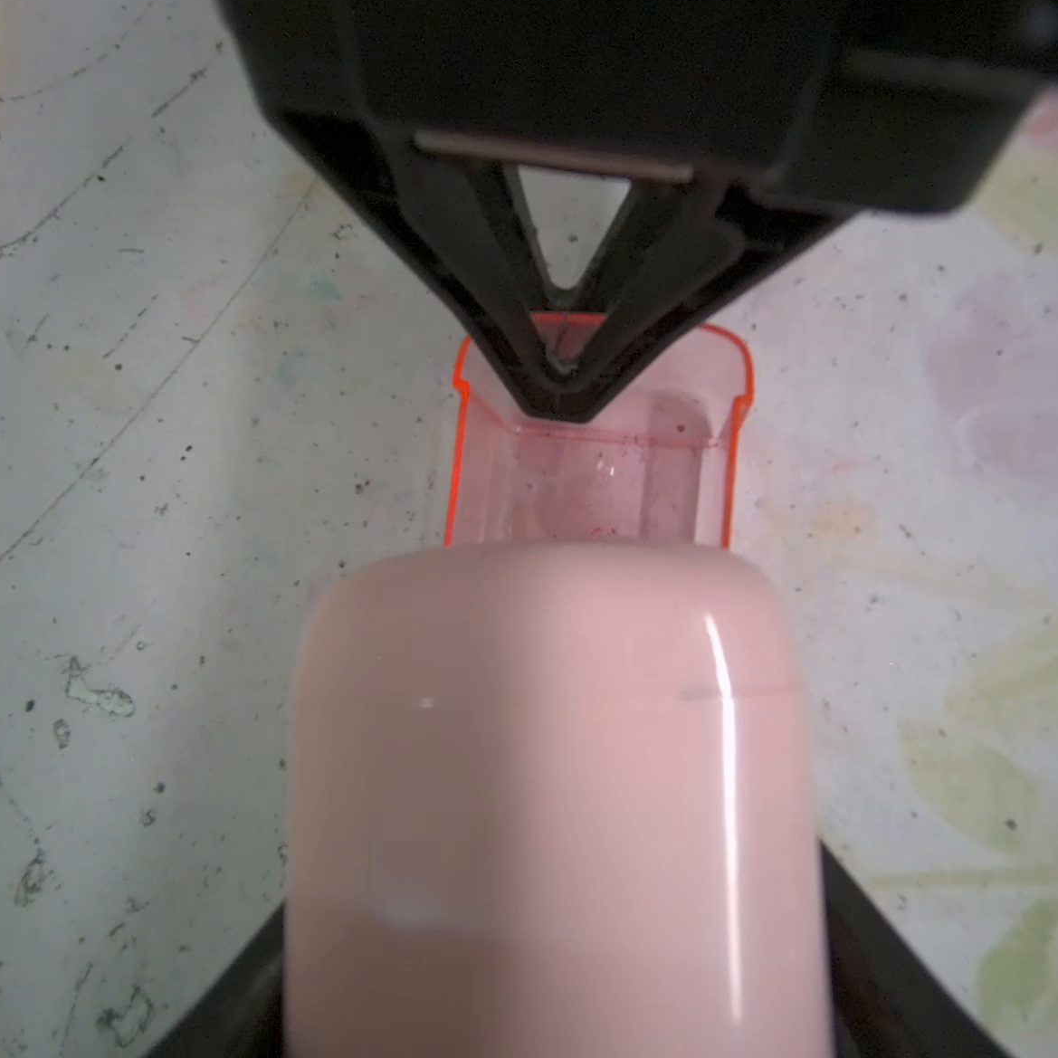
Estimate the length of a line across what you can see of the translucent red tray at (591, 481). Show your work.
True size ≈ 6.6 cm
Opposite edges: (458, 435), (738, 437)
Size in the image = √((738 - 458)² + (437 - 435)²) = 280 px
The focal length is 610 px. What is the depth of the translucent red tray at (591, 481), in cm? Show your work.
Depth = focal length · true size / size in the image = 610 · 6.6 / 280 = 14.4 cm
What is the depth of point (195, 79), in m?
0.18
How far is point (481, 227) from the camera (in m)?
0.09
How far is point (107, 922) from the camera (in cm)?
13.8
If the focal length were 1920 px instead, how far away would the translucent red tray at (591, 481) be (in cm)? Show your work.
Depth = focal length · true size / size in the image = 1920 · 6.6 / 280 = 45.3 cm
